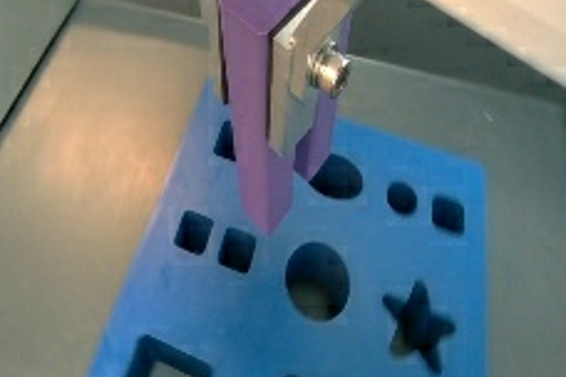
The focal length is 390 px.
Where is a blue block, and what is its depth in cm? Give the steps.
Pixel: (358, 328)
Opposite edges: (126, 277), (485, 367)
Apparent span = √((485 − 126)² + (367 − 277)²) = 370 px
Real span ≈ 23.2 cm
Depth = focal length × real span / apparent span = 390 × 23.2 / 370 = 24.5 cm
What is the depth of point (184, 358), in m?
0.252
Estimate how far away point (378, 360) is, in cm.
23.8
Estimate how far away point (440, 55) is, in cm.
39.2
